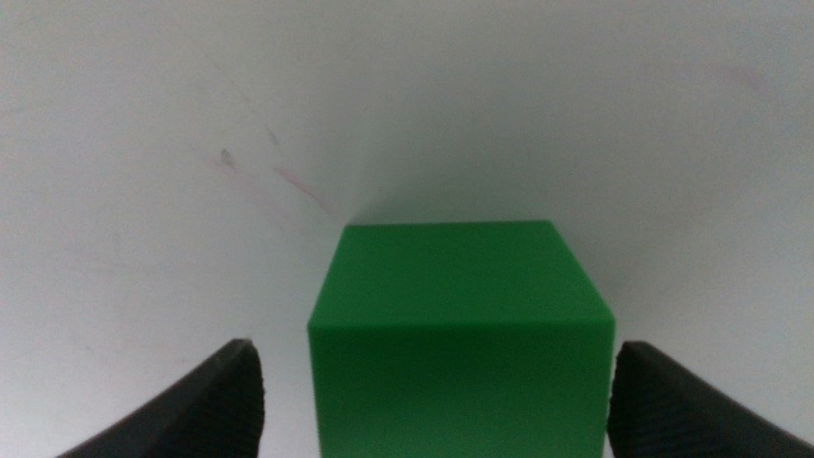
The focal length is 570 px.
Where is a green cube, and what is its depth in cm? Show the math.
Position in the image: (462, 322)
Edges: (309, 339), (612, 339)
Size in pixels = 612 - 309 = 303 px
True size ≈ 5.5 cm
Depth = focal length * true size / size in pixels = 570 * 5.5 / 303 = 10.3 cm
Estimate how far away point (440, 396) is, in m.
0.106
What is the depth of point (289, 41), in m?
0.136
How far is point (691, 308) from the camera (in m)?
0.158
